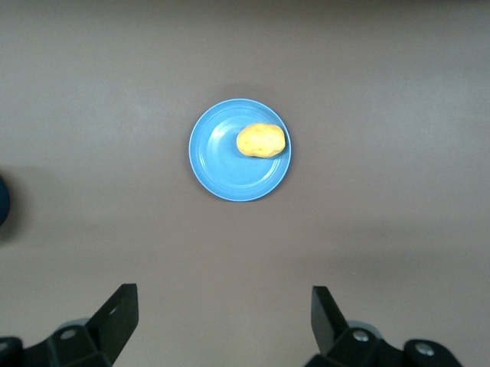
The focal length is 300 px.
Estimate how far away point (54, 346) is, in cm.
10.0
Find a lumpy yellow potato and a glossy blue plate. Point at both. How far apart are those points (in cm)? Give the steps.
Lumpy yellow potato: pixel (261, 139), depth ≈ 54.2 cm
Glossy blue plate: pixel (235, 176), depth ≈ 59.3 cm
Difference in the image plane ≈ 8.2 cm
Depth difference = 59.3 − 54.2 = 5.1 cm
Total distance = √(difference in the image plane² + depth difference²) = √(8.2² + 5.1²) = 9.7 cm
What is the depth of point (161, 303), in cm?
62.7
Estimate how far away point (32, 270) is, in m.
0.63
